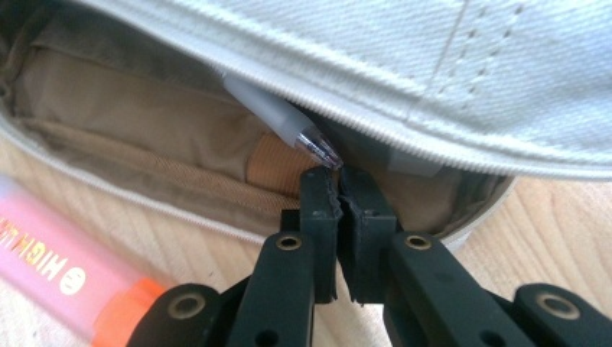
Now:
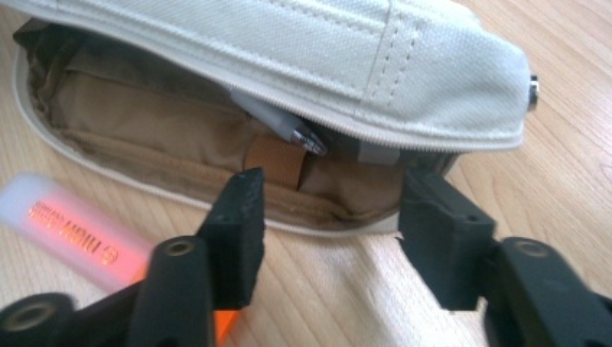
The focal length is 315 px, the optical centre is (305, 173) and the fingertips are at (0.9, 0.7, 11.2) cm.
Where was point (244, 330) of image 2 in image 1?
out of view
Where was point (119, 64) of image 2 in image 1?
[98, 40]
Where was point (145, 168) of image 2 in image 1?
[124, 170]
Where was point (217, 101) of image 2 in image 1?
[215, 91]
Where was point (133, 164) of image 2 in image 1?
[111, 164]
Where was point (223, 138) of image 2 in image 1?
[222, 135]
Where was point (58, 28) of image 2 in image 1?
out of view
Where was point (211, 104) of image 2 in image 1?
[208, 94]
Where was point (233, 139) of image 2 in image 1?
[234, 137]
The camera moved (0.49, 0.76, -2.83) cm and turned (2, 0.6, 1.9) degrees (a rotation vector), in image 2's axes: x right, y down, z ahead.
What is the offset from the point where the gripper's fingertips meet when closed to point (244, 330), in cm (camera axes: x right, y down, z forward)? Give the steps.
Same point in image 1: out of view, so can't triangulate
Depth ≈ 12.8 cm
Right of the camera = (x − centre x) × depth ÷ focal length = (244 − 305) × 12.8 ÷ 315 = -2.5 cm
Down from the camera = (y − centre y) × depth ÷ focal length = (330 − 173) × 12.8 ÷ 315 = 6.4 cm
Offset = (right, down, depth) − fingertips = (-2.5, 6.4, 12.8) − (0.9, 0.7, 11.2) = (-3.4, 5.7, 1.6) cm
If I closed now, would that point be between the fingertips? no
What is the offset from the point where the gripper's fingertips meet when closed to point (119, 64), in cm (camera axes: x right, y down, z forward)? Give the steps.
Same point in image 1: (98, 40)
Lens distortion: small
Corrected for the turn = (98, 40) rotated by (-2, -0.6, -1.9) degrees = (92, 59)
Parallax in x = 92 − 119 = -27 px
Pixels from centre = 92 − 305 = -213 px
Depth = (focal length × move right − pixels from centre × move ahead) ÷ parallax = (315 × 0.49 − (-213) × (-2.83)) ÷ (-27) = (154.35 − 602.79) ÷ (-27) = -448.44 ÷ (-27) = 16.6 cm
Right of the camera = (x − centre x) × depth ÷ focal length = (119 − 305) × 16.6 ÷ 315 = -9.8 cm
Down from the camera = (y − centre y) × depth ÷ focal length = (64 − 173) × 16.6 ÷ 315 = -5.7 cm
Offset = (right, down, depth) − fingertips = (-9.8, -5.7, 16.6) − (0.9, 0.7, 11.2) = (-10.7, -6.4, 5.4) cm
If I closed now, would that point be between the fingertips? no
